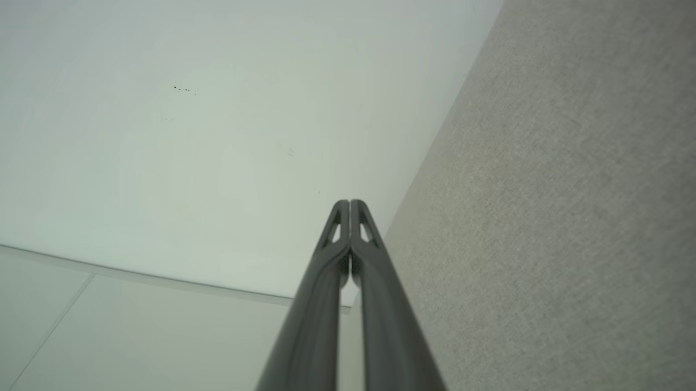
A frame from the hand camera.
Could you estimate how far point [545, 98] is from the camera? Its depth is about 20.2 cm.
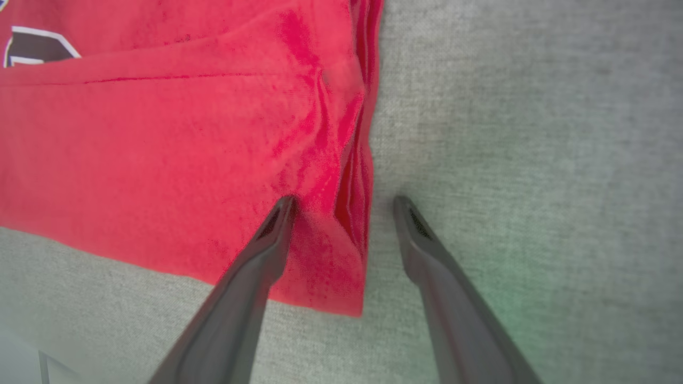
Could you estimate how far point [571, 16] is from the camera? Its depth is about 7.3 cm.
